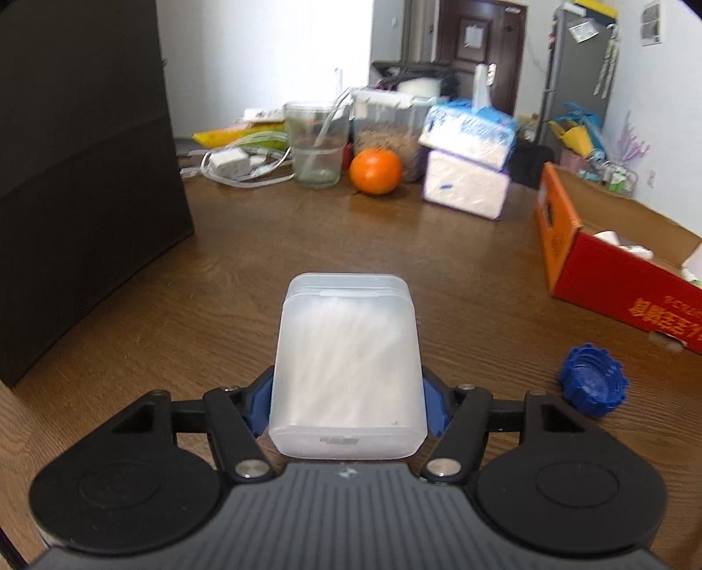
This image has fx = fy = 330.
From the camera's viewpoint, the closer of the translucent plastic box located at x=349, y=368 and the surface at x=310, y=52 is the translucent plastic box located at x=349, y=368.
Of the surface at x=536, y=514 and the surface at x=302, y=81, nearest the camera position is the surface at x=536, y=514.
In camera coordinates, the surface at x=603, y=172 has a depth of 140.9 centimeters.
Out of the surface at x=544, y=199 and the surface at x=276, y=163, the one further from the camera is the surface at x=276, y=163.
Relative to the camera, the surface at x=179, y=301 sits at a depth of 23.9 centimeters.
